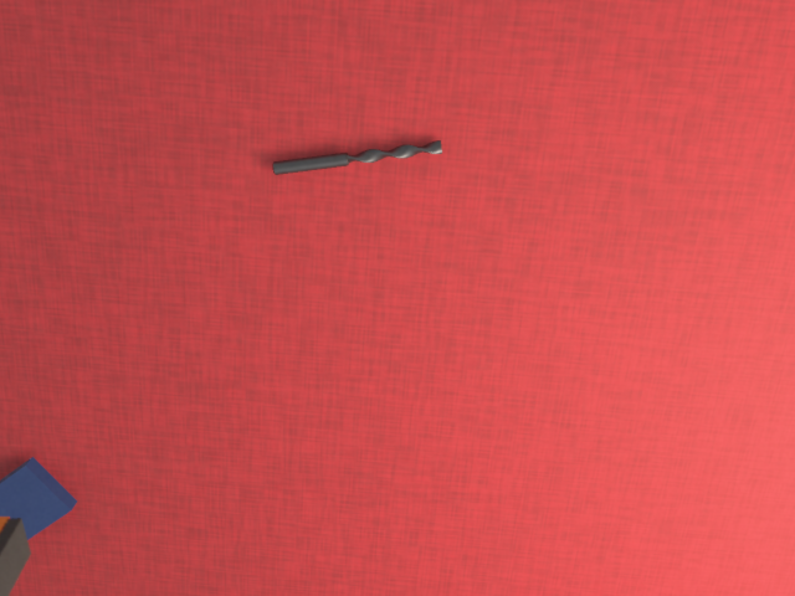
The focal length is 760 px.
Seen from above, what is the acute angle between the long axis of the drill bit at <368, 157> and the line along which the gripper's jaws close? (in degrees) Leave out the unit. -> 6
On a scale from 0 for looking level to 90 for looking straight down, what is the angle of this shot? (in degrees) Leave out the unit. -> 69
